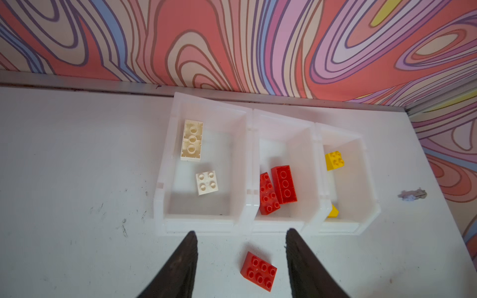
Measured along its longest side, the loose red brick seen at (258, 271) is about 2.0 in.
